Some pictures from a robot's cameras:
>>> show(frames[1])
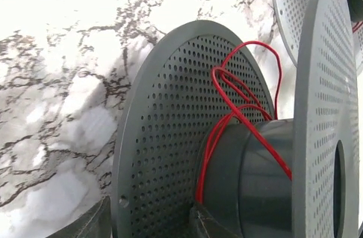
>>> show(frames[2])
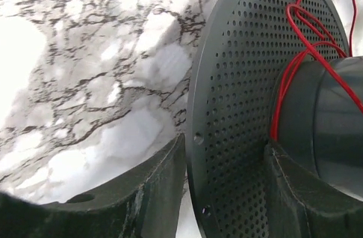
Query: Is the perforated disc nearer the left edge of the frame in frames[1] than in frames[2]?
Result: yes
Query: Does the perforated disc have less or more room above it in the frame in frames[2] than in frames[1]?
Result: less
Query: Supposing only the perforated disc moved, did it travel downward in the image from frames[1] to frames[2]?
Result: no
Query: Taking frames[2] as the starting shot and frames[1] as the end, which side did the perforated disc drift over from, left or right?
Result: right
